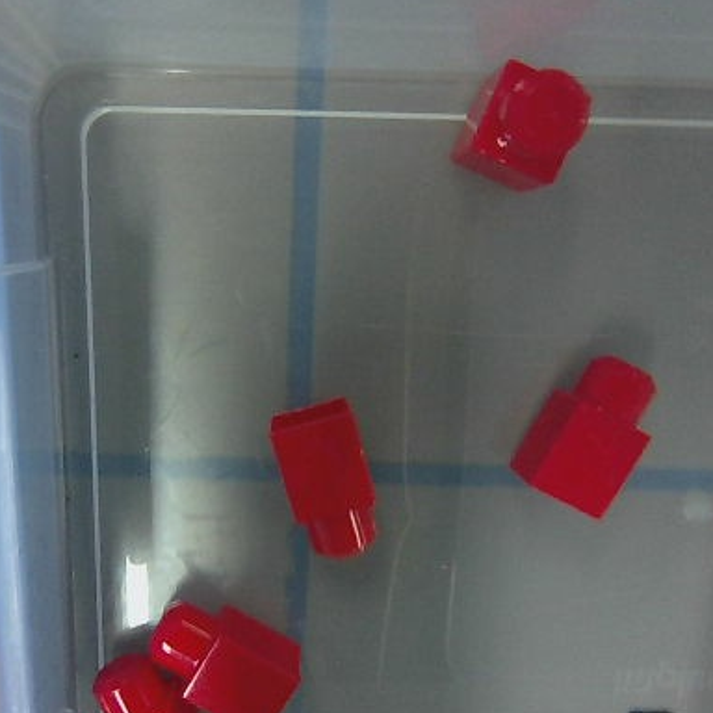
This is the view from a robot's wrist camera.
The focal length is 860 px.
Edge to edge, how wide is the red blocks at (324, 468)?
3.2 centimetres

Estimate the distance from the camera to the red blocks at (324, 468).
31.4 centimetres

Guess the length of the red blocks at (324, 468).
5.8 centimetres

